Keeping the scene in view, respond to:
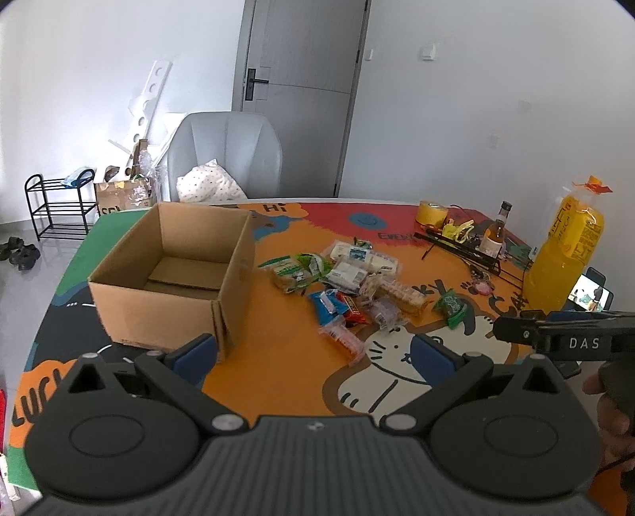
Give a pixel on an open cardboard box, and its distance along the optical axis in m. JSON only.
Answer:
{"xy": [175, 274], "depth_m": 0.425}

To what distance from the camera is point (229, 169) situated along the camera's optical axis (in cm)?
118.3

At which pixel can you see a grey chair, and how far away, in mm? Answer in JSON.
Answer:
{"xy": [224, 155], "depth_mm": 1159}

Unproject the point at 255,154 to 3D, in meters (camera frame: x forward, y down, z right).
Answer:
(1.162, -0.467, -0.245)

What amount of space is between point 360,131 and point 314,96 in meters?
0.423

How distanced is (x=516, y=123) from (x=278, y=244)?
0.934 metres

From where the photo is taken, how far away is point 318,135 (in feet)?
6.846

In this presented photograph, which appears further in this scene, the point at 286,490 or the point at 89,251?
the point at 89,251

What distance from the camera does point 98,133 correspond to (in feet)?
5.023

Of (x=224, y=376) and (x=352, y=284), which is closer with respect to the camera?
(x=224, y=376)

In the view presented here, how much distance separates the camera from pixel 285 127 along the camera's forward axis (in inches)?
78.22

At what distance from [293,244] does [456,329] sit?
33.5 centimetres

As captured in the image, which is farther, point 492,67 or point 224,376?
point 492,67

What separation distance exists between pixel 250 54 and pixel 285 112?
1.692 feet

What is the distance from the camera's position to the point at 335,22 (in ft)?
5.202

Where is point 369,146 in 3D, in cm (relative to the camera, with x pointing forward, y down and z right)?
(185.2, -79.9, 36.9)

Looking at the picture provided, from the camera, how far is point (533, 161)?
0.741 metres

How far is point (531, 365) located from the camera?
7.4cm

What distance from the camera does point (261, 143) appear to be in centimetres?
114.5
